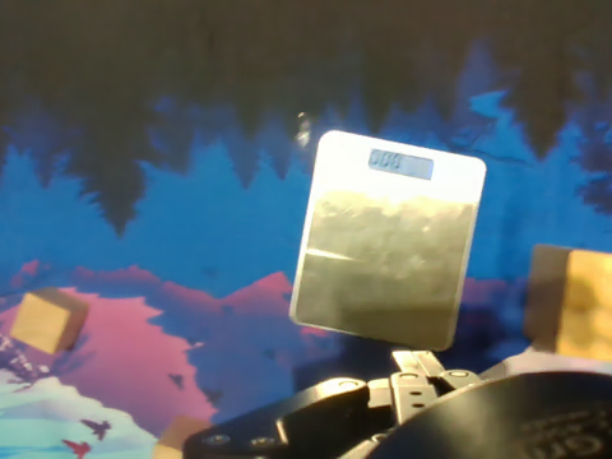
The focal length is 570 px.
Question: I'd like the distance from the camera to the point at (131, 415). No need to be exact.
Answer: 39 cm

Question: Say the depth of the point at (105, 355). No need to be exact.
Answer: 39 cm

Question: Quick one: depth of the point at (219, 186)? No need to be exact.
Answer: 38 cm

Question: dist the point at (552, 84) to the point at (297, 142)? No need to be exact.
Answer: 17 cm

Question: If I drew a straight line from the point at (219, 186) to the point at (79, 84), how long would it be? No need to be exact.
Answer: 11 cm

